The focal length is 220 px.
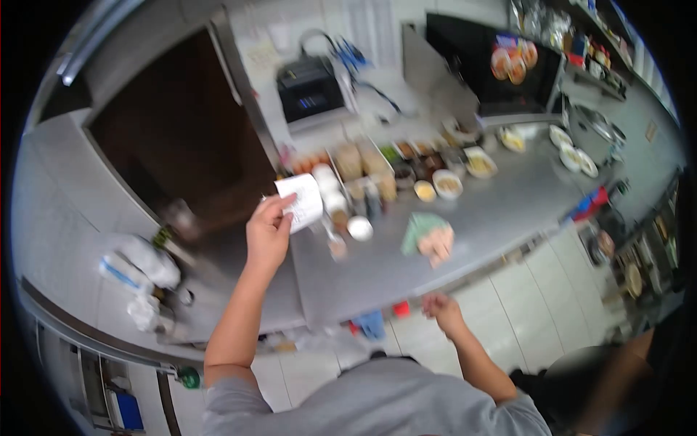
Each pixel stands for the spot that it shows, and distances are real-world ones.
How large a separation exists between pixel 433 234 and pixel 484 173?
414 millimetres

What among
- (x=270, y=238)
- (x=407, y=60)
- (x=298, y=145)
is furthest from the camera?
(x=298, y=145)

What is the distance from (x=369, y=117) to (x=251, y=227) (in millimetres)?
672

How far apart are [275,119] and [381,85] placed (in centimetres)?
40.2

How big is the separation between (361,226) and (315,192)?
371 millimetres

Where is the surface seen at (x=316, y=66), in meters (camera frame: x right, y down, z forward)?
(-0.082, -0.362, 0.416)

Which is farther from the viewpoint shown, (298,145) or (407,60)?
(298,145)

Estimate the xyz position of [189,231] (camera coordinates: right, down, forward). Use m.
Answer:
(-0.786, 0.036, 0.871)

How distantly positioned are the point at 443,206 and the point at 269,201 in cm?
67.2

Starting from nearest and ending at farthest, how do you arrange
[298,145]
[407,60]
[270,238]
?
[270,238] < [407,60] < [298,145]

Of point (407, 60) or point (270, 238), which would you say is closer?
point (270, 238)

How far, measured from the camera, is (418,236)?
705mm

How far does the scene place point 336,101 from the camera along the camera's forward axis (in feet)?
1.606

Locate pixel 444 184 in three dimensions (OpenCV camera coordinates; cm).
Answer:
(35.2, -14.7, 78.5)

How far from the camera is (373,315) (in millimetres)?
674

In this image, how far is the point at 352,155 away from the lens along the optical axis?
0.698 m

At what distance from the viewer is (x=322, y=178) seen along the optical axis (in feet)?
2.747

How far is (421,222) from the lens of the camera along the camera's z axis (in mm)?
727

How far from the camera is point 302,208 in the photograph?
0.384 m

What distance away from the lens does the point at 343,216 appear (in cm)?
73.7

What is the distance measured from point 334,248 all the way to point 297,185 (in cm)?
38.0

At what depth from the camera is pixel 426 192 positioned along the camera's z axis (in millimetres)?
800
